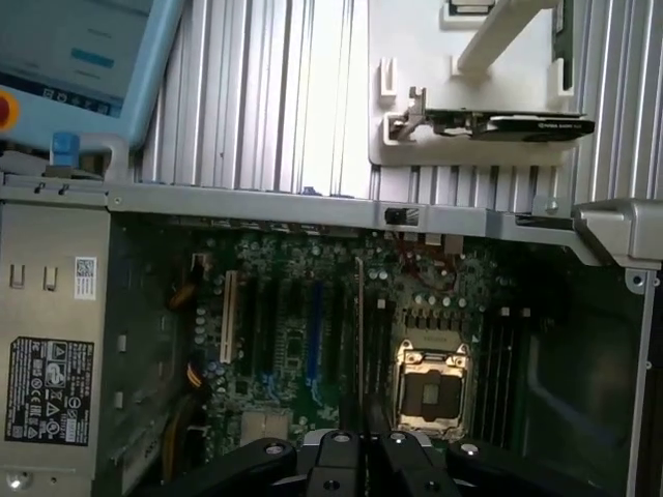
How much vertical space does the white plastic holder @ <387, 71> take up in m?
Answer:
Roughly 0.025 m.
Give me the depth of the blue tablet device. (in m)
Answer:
Roughly 0.374 m.
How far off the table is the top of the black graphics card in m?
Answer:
Roughly 0.079 m.
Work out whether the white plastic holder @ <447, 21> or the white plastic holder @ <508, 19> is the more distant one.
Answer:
The white plastic holder @ <447, 21>.
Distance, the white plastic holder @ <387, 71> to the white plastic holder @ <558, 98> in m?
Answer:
Roughly 0.163 m.
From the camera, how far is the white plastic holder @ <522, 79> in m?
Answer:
Roughly 0.398 m.
